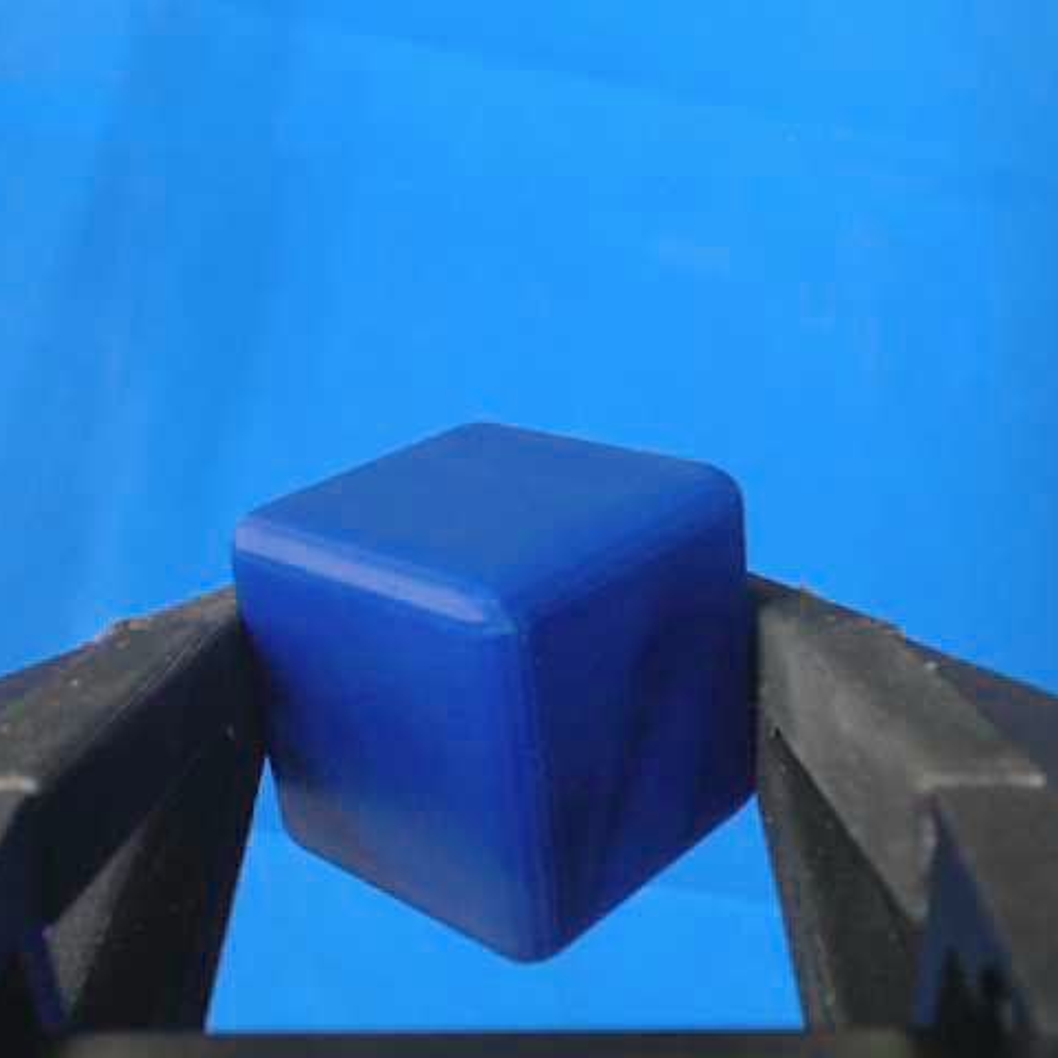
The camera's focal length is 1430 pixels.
Teleop here, how wide is the blue block so I can set the jaws? Roughly is fine. About 5 cm.
Please report the distance between the lens and the blue block. Roughly is fine. About 11 cm.
